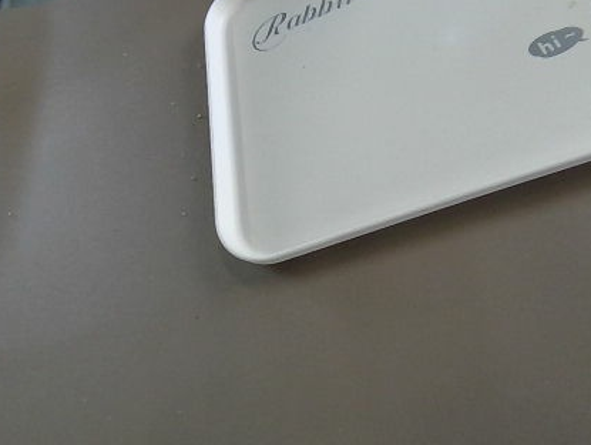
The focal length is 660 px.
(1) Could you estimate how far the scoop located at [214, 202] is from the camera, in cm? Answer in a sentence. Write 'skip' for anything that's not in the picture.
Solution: skip
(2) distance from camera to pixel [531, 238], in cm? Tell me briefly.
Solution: Somewhere near 30.9 cm.
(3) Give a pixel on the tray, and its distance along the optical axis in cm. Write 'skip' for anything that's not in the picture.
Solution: [470, 89], 35.6 cm
